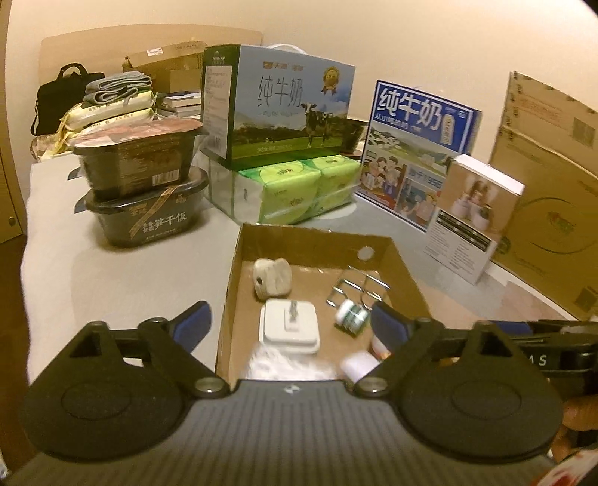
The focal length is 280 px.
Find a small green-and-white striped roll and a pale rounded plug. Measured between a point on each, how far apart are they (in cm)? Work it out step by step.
Small green-and-white striped roll: at (353, 318), depth ~ 29.8 cm
Pale rounded plug: at (269, 279), depth ~ 31.6 cm
Offset in the image plane ~ 10.4 cm
Depth offset = 31.6 - 29.8 = 1.8 cm
Total distance = sqrt(offset in the image plane**2 + depth offset**2) = sqrt(10.4**2 + 1.8**2) = 10.6 cm
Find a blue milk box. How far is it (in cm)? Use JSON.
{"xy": [418, 149], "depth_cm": 50.0}
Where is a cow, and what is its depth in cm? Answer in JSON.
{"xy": [313, 123], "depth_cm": 48.7}
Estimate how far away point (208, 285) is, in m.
0.349
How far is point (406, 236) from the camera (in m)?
0.518
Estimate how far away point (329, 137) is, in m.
0.535
